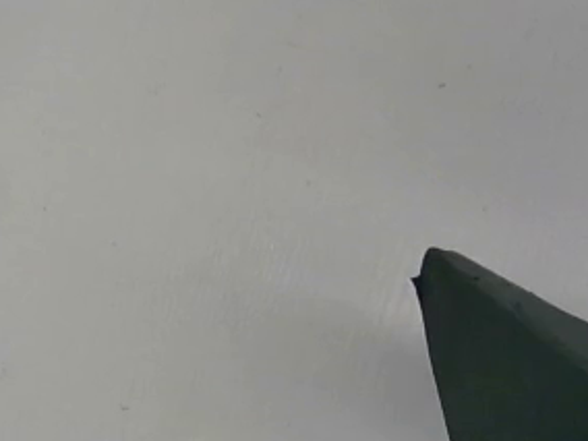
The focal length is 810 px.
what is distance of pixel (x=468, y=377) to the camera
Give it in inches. It's 5.1in away.
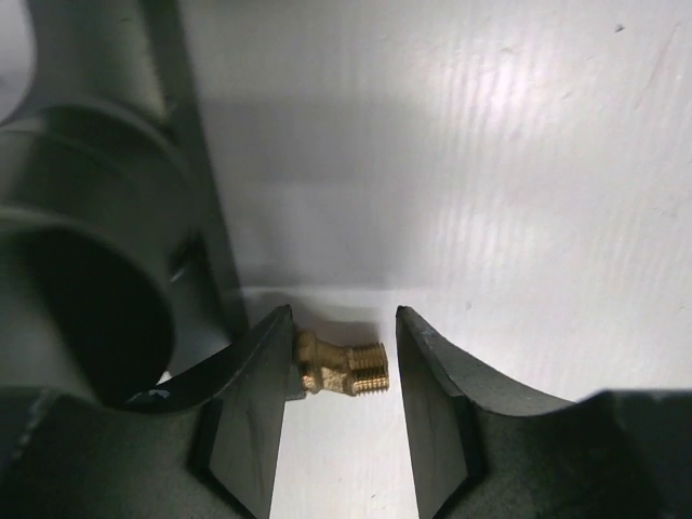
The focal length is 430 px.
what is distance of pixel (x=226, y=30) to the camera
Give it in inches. It's 4.8in away.
